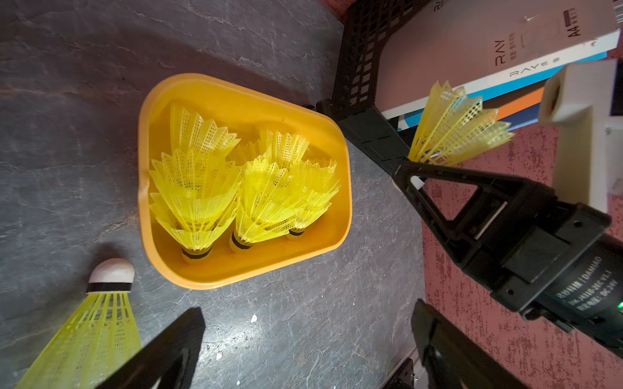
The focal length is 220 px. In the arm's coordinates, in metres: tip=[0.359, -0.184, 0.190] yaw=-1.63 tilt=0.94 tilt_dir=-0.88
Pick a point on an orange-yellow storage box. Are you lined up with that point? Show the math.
Orange-yellow storage box: at (235, 90)
Going straight down, the gripper lands at: (203, 271)
Error right in the picture ~ 0.014 m
Error up in the picture ~ 0.148 m
Picture right, in the arm's axes = (cos(yaw), sin(yaw)) = (cos(-1.63), sin(-1.63)) = (-0.059, -0.998)
Picture up, in the arm's axes = (-sin(yaw), cos(yaw)) = (0.998, -0.059)
Move = error right * picture right + error up * picture up = 0.014 * (-0.059, -0.998) + 0.148 * (0.998, -0.059) = (0.147, -0.023) m
Target = tip + move = (0.359, -0.184) + (0.147, -0.023) = (0.506, -0.207) m
Length of the move = sqrt(0.147**2 + (-0.023)**2) = 0.149 m
Lined up (within 0.02 m)? 0.149 >= 0.02, so no
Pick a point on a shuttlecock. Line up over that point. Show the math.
Shuttlecock: at (451, 125)
Going straight down, the gripper lands at: (203, 271)
Error right in the picture ~ 0.110 m
Error up in the picture ~ 0.103 m
Picture right, in the arm's axes = (cos(yaw), sin(yaw)) = (cos(-1.63), sin(-1.63)) = (-0.059, -0.998)
Picture up, in the arm's axes = (-sin(yaw), cos(yaw)) = (0.998, -0.059)
Move = error right * picture right + error up * picture up = 0.110 * (-0.059, -0.998) + 0.103 * (0.998, -0.059) = (0.096, -0.116) m
Target = tip + move = (0.359, -0.184) + (0.096, -0.116) = (0.455, -0.300) m
Length of the move = sqrt(0.096**2 + (-0.116)**2) = 0.151 m
Lined up before the move (within 0.02 m)? 0.151 >= 0.02, so no
